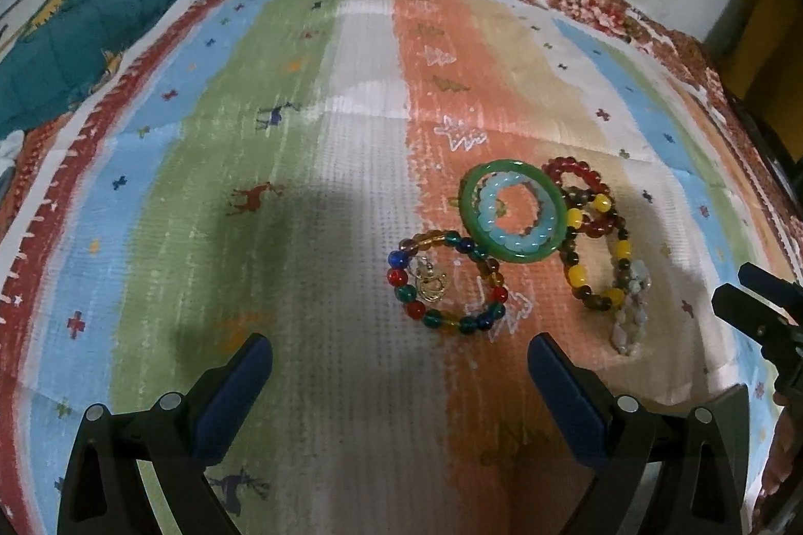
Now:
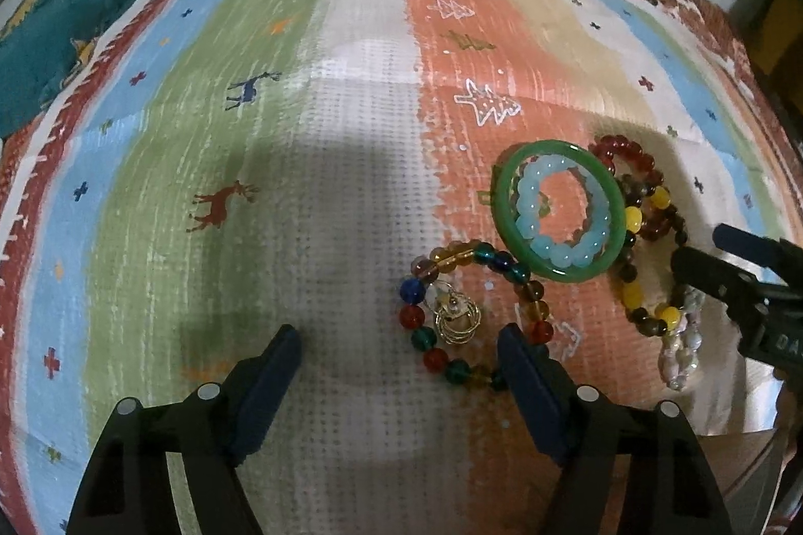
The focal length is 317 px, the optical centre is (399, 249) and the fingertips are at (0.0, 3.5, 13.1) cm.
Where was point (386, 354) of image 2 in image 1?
[378, 305]
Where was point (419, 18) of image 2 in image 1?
[409, 65]
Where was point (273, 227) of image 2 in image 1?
[297, 214]
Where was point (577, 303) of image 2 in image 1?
[529, 279]
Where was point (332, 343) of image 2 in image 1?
[337, 295]
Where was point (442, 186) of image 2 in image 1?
[422, 193]
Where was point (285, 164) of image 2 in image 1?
[307, 171]
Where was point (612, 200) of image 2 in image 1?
[558, 205]
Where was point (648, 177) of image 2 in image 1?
[594, 189]
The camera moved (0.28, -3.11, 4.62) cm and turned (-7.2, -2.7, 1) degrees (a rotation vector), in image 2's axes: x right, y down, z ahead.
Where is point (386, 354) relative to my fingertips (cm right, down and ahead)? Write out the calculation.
In image 1: (378, 305)
Lens distortion: small
With the camera's turn undone = (378, 305) rotated by (7.2, 2.7, -1) degrees = (394, 265)
Disparity in y = 265 - 354 = -89 px
Pixels from centre = 265 - 249 = 16 px
Depth = (focal length · move down - pixels from centre · move ahead) / disparity = (317 · (-3.11) - 16 · 4.62) / (-89) = (-985.87 - 73.92) / (-89) = -1059.79 / (-89) = 11.9 cm
Right of the camera ≈ -0.5 cm
Down from the camera ≈ 4.1 cm
From the fingertips = (right, down, depth) - fingertips = (-0.5, 4.1, 11.9) - (0.0, 3.5, 13.1) = (-0.5, 0.6, -1.2) cm
If I closed now, would that point be between the fingertips? yes
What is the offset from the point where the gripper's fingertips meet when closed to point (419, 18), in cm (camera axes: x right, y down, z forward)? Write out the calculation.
In image 1: (409, 65)
Lens distortion: too large to triangulate
Depth by eye ≈ 20.0 cm
Right of the camera ≈ 1.6 cm
Down from the camera ≈ -18.1 cm
From the fingertips = (right, down, depth) - fingertips = (1.6, -18.1, 20.0) - (0.0, 3.5, 13.1) = (1.6, -21.6, 6.9) cm
If I closed now, would that point be between the fingertips? no
